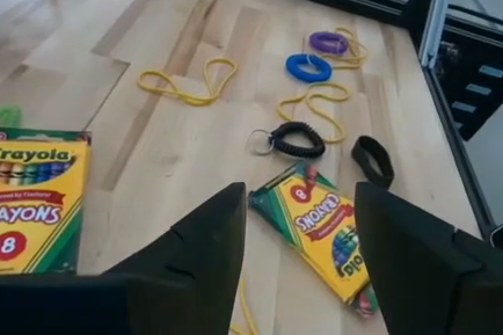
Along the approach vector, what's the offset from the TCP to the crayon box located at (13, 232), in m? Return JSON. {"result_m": 0.095}
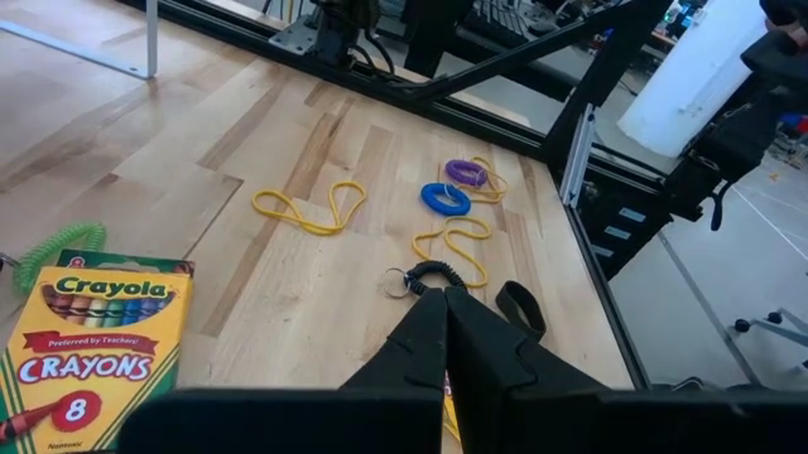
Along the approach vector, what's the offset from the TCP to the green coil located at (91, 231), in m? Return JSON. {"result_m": 0.148}
